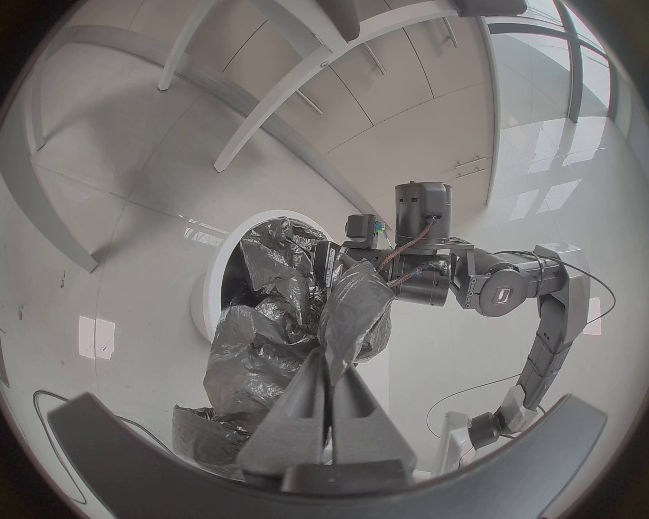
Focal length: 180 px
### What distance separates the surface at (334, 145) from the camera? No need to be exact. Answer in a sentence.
Along the camera's viewing axis, the surface at (334, 145) is 23 in out.

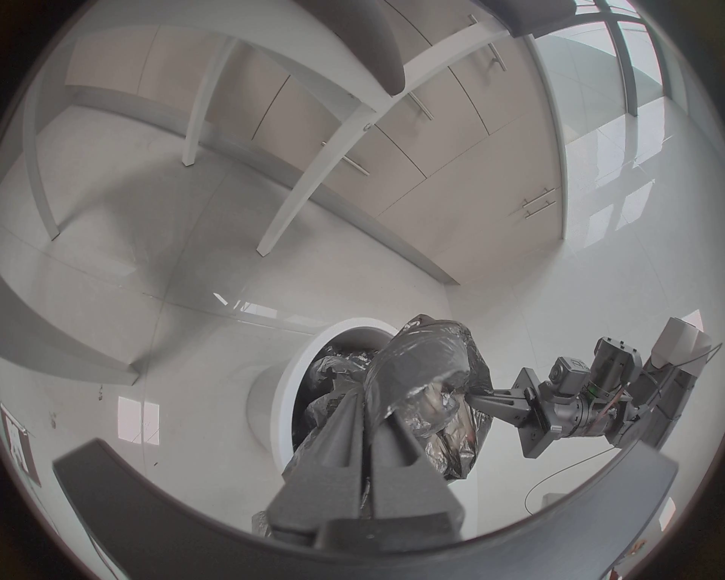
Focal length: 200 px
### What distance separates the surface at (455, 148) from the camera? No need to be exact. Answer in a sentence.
Along the camera's viewing axis, the surface at (455, 148) is 17 in out.

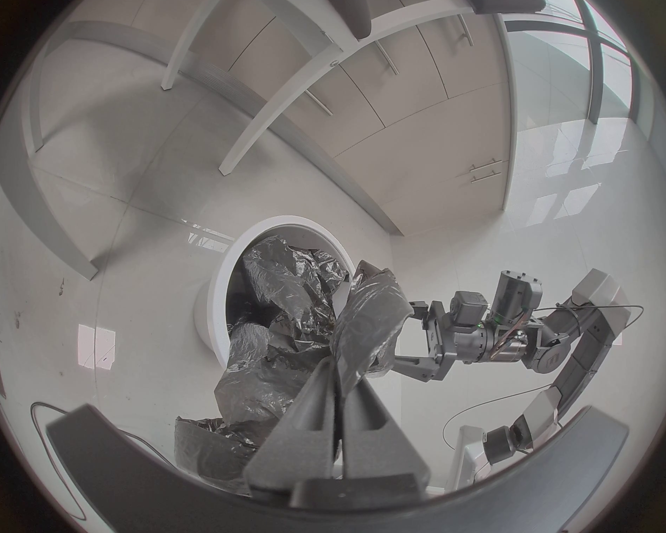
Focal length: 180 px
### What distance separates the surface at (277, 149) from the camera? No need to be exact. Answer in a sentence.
Along the camera's viewing axis, the surface at (277, 149) is 22 in out.

